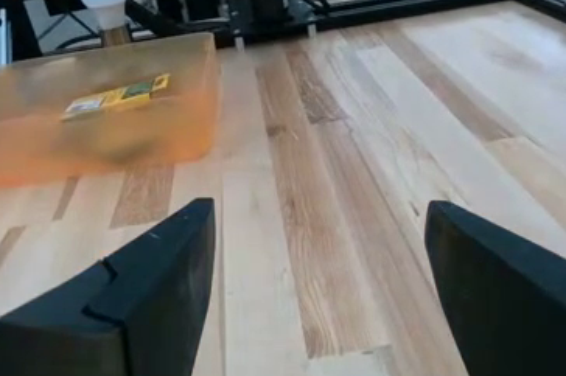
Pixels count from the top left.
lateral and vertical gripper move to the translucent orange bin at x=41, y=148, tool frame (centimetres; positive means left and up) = 22, -11
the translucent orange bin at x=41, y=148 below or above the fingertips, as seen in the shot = above
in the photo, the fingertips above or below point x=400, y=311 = above
